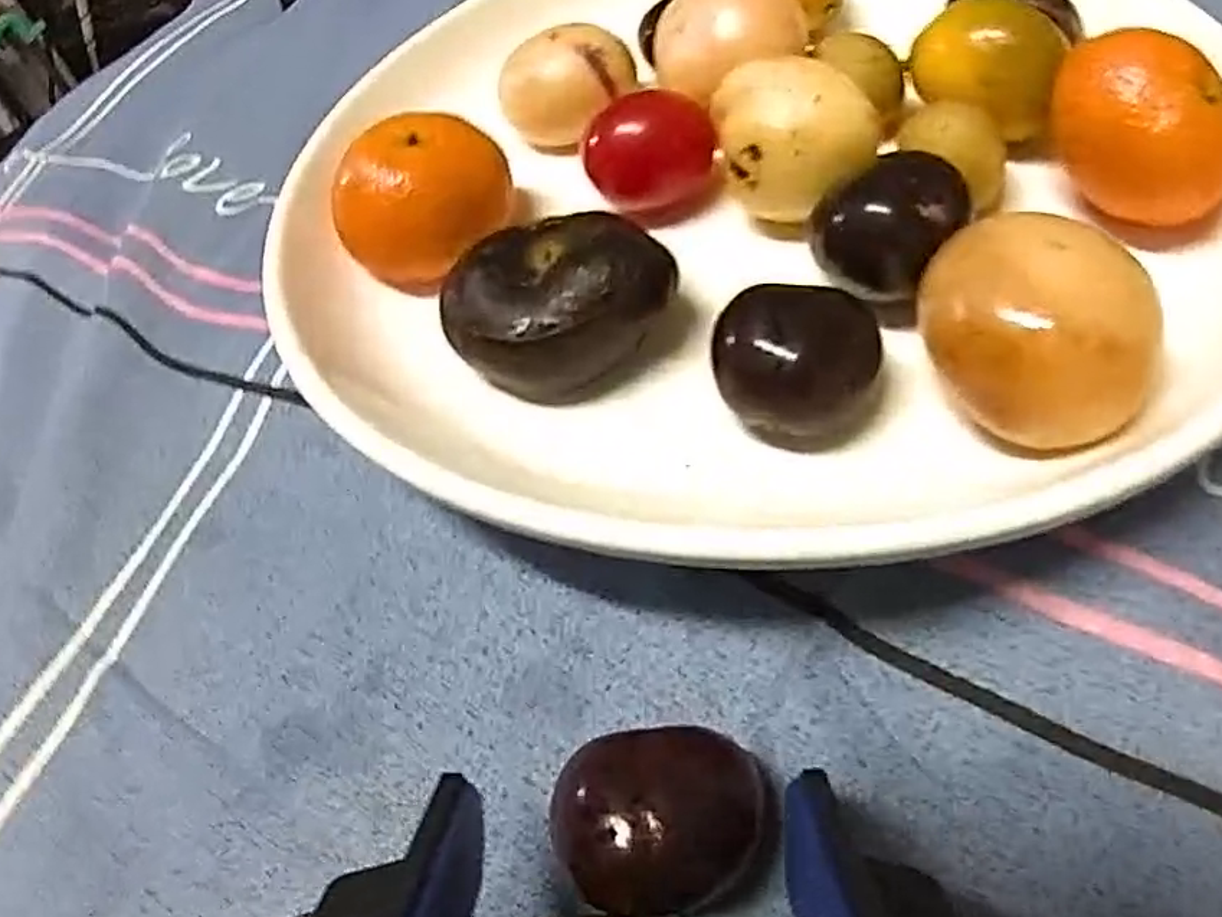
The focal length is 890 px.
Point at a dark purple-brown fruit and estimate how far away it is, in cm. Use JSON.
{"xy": [658, 816], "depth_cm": 12.2}
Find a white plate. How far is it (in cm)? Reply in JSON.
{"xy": [649, 472], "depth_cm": 16.7}
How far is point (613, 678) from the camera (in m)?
0.155
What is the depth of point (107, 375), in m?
0.239
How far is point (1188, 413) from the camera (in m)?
0.118
